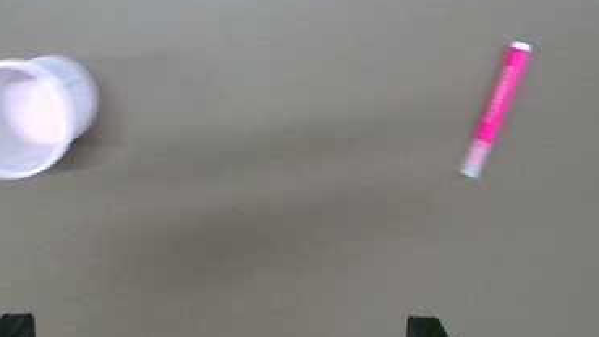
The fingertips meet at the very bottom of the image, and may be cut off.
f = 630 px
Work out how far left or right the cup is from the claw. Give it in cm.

left by 20.8

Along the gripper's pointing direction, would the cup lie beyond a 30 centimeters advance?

yes

